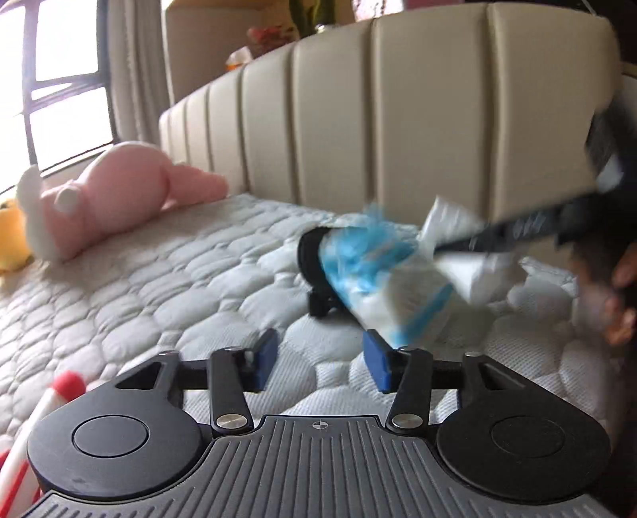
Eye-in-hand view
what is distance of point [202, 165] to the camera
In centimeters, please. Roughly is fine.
88 cm
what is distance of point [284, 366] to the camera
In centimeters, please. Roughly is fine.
21 cm
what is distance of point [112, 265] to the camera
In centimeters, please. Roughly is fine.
45 cm
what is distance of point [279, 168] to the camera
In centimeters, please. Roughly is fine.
61 cm
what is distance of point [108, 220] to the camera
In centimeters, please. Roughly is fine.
53 cm
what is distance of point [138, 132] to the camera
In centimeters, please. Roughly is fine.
155 cm
